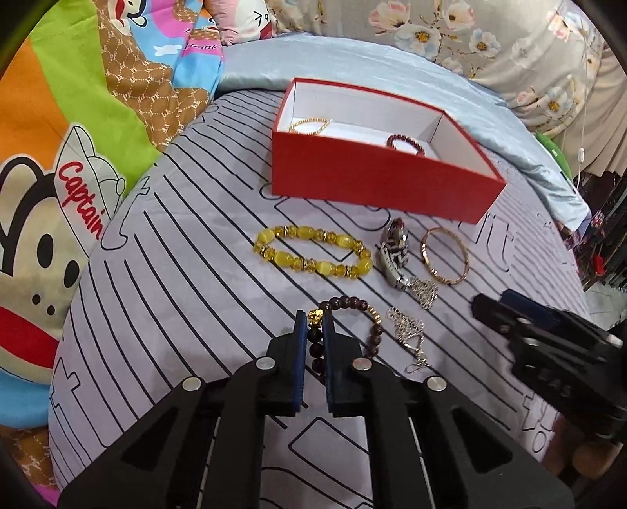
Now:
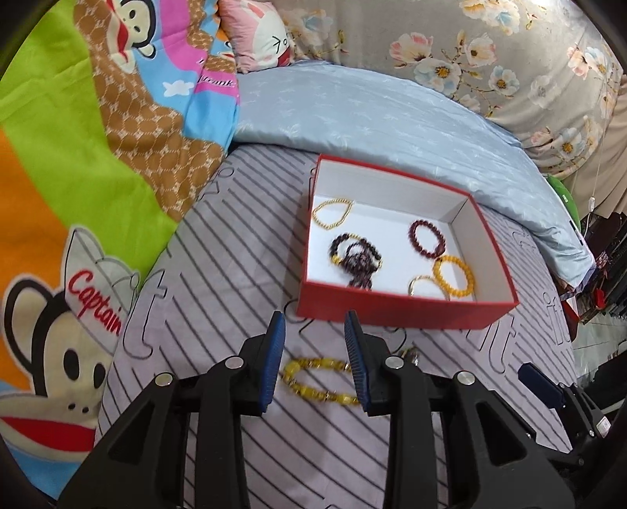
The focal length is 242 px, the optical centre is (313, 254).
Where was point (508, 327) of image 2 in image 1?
[504, 231]
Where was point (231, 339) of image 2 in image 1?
[205, 216]
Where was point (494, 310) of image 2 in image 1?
[480, 186]
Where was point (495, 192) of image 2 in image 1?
[476, 125]
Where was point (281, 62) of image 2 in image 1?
[264, 35]
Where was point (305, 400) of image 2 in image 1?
[279, 270]
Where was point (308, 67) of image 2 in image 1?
[290, 38]
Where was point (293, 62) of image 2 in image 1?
[275, 35]
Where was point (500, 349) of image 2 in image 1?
[499, 248]
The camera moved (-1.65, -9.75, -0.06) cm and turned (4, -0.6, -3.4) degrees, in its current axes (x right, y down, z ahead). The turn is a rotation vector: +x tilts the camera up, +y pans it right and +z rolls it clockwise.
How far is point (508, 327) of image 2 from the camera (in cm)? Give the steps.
In image 1: (504, 231)
Lens distortion: too large to triangulate
Estimated depth ~ 23.5 cm
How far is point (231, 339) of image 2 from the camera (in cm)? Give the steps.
In image 1: (205, 216)
Lens distortion: too large to triangulate
Estimated depth ~ 19.1 cm
